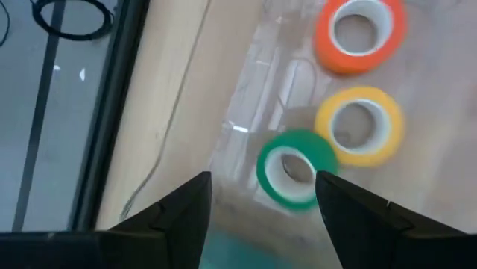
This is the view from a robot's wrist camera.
claw tip to the yellow roll at (x=361, y=125) distance (centimeters) ... 13.3
gripper-frame in-plane TCP move to the orange-red roll at (x=360, y=31) (centimeters; count right and down as positive) ... (+8.9, -6.9)
forward reach from fingertips to the green tape roll at (x=294, y=168) (centimeters) ... 9.1
the green tape roll at (x=294, y=168) side relative to gripper (left/right) ... right
TCP approach offset of the orange-red roll at (x=360, y=31) (centimeters) ... 12.0
